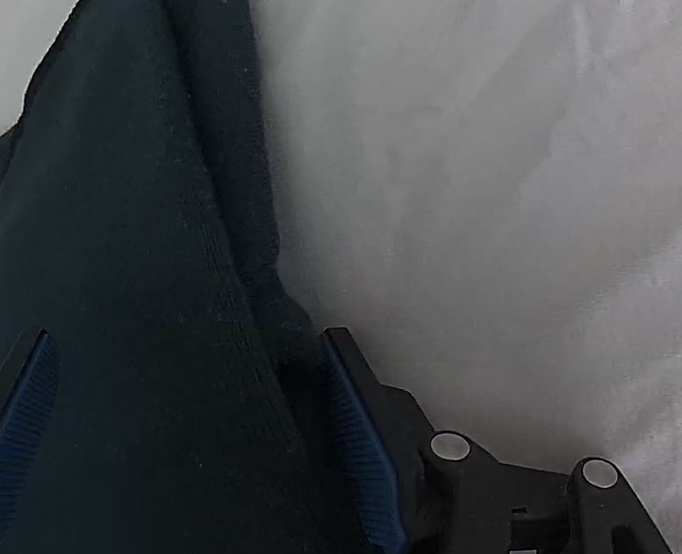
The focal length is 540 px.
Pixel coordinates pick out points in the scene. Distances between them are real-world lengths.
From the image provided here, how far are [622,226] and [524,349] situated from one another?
0.033 meters

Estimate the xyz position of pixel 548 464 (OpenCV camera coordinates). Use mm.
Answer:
(47, 41, 106)

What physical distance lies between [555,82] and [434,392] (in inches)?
2.97

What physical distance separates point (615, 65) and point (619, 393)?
0.222 ft

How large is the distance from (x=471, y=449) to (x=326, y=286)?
0.072m

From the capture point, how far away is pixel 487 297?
0.392 feet

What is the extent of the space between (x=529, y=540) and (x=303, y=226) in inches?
4.14

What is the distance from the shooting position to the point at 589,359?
105 mm

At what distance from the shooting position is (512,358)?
0.377 feet

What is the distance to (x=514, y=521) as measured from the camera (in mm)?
77

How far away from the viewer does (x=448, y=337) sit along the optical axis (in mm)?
124

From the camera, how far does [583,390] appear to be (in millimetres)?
104

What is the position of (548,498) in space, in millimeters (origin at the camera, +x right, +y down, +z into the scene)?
(36, 37, 81)

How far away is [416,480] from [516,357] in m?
0.043

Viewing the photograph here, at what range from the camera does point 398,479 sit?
82mm

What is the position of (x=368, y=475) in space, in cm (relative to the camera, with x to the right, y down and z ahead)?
(0.6, 3.6, 9.4)

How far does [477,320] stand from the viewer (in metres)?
0.121

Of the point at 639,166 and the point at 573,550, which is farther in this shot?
the point at 639,166

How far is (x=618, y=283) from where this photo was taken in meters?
0.102

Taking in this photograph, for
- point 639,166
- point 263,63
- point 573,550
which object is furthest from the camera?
point 263,63

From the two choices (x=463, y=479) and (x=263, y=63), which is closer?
(x=463, y=479)

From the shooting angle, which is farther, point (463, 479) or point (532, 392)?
point (532, 392)

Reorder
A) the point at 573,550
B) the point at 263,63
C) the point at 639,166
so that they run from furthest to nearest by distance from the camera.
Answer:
the point at 263,63, the point at 639,166, the point at 573,550
